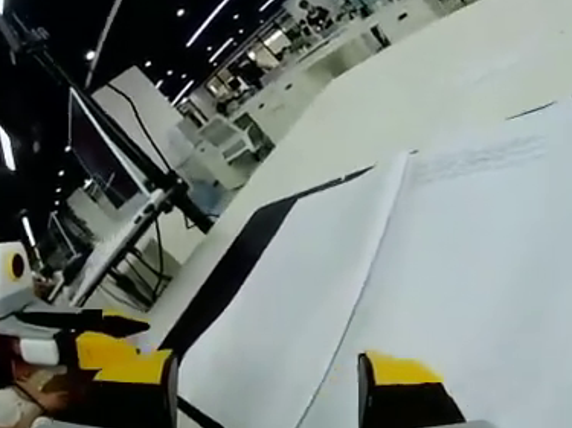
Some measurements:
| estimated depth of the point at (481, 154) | 23.2 centimeters |
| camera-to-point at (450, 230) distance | 20.1 centimeters |
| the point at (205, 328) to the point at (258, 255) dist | 11.3 centimeters |
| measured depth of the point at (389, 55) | 80.7 centimeters |
